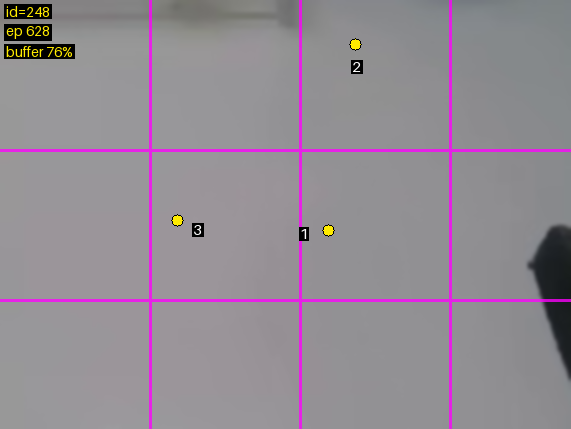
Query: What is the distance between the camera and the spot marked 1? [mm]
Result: Approx. 355 mm.
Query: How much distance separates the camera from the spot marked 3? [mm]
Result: Approx. 350 mm.
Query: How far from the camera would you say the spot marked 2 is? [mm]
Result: Approx. 474 mm.
